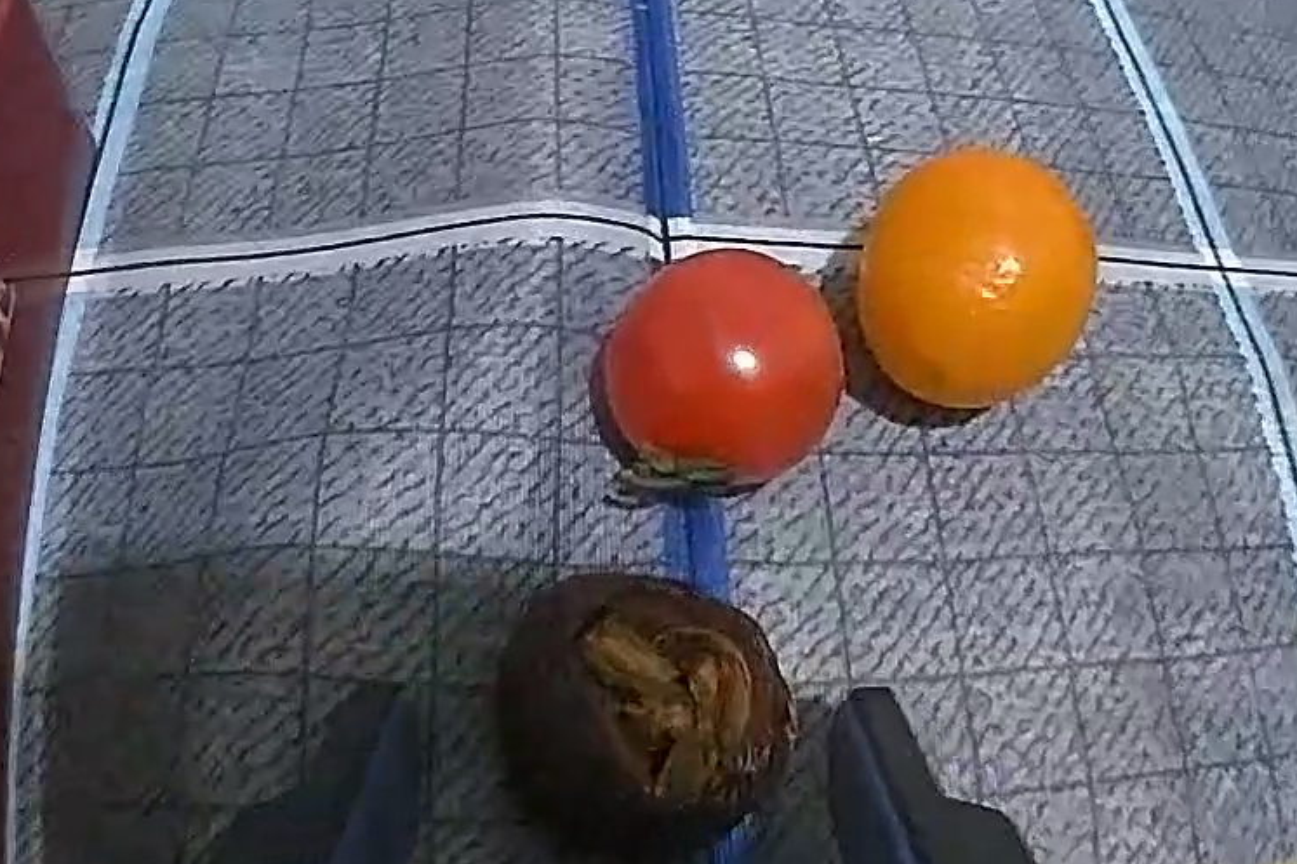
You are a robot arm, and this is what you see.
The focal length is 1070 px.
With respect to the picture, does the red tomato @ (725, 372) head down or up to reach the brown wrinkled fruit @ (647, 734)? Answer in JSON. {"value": "down"}
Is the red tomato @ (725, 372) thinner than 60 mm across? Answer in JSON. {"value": true}
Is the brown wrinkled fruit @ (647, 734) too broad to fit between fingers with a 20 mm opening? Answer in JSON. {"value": true}
